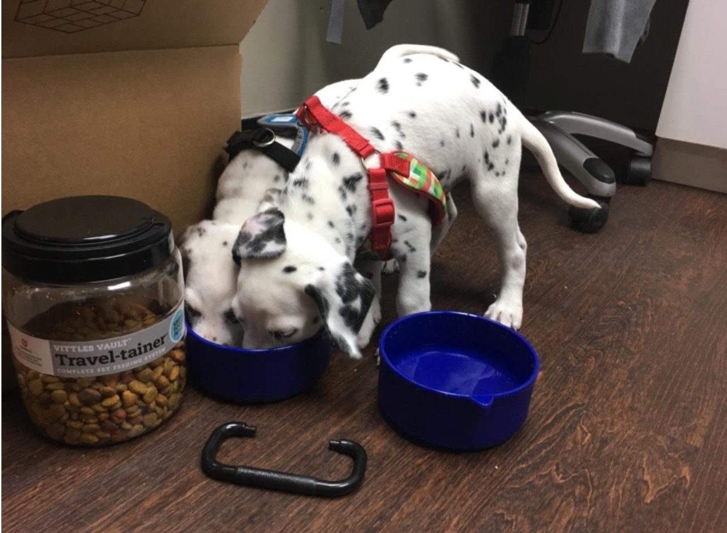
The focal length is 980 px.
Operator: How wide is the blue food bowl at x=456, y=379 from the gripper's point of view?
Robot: 15.1 cm
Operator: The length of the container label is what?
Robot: 14.1 cm
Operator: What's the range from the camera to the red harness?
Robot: 95.5 cm
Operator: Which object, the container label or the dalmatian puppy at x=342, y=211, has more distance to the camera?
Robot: the dalmatian puppy
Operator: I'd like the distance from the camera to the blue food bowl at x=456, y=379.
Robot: 97.1 cm
